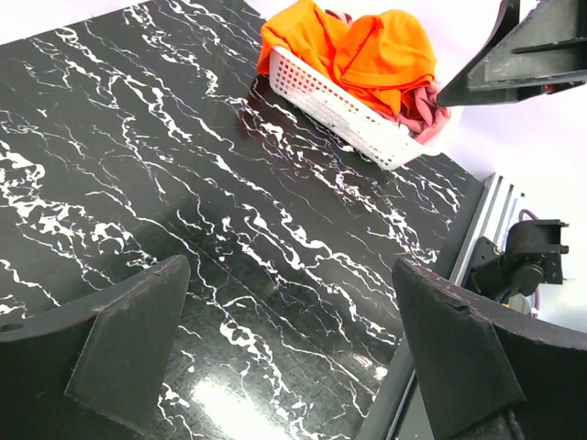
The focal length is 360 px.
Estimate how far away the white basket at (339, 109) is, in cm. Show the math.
Physical size ~ 31.9 cm
Edges: (269, 83), (440, 152)
Apparent size = sqrt((440 - 269)**2 + (152 - 83)**2) = 184 px
Depth = focal length * physical size / apparent size = 360 * 31.9 / 184 = 62.4 cm
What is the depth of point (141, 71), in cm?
57.2
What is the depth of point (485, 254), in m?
0.616
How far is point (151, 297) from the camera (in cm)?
11.2
